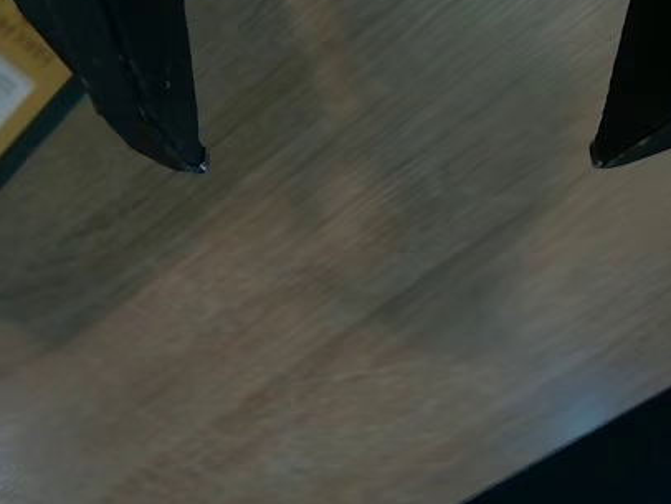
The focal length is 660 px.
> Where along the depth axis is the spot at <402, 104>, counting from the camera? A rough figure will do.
0.22 m
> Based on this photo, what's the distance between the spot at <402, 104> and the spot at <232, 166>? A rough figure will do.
0.06 m
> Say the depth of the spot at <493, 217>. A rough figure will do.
0.25 m
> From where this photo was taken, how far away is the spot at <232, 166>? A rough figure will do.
0.22 m
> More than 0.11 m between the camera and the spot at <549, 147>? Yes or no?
yes
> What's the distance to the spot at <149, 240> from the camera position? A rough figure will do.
0.24 m
